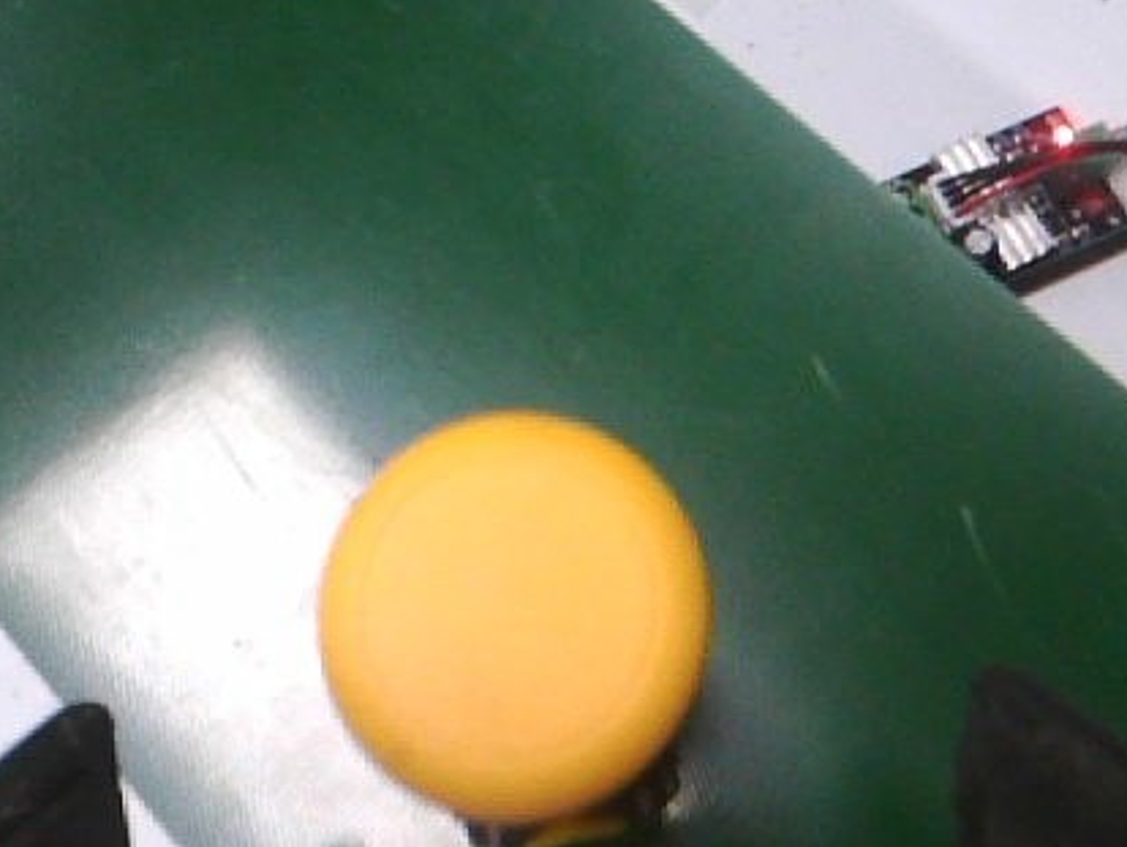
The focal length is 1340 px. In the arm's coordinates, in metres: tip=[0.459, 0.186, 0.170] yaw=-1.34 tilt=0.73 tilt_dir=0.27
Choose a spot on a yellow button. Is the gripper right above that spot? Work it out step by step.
Yellow button: at (515, 600)
Spot straight below the gripper: (568, 811)
Offset right in the image: about -0.004 m
Offset up in the image: about 0.021 m
Image right, in the arm's axes = (cos(yaw), sin(yaw)) = (cos(-1.34), sin(-1.34)) = (0.229, -0.973)
Image up, in the arm's axes = (-sin(yaw), cos(yaw)) = (0.973, 0.229)
Move = offset right * image right + offset up * image up = -0.004 * (0.229, -0.973) + 0.021 * (0.973, 0.229) = (0.020, 0.009) m
Goal = tip + move = (0.459, 0.186) + (0.020, 0.009) = (0.479, 0.195) m
Distance to move = sqrt(0.020^2 + 0.009^2) = 0.022 m
Lined up (within 0.02 m)? 0.022 >= 0.02, so no
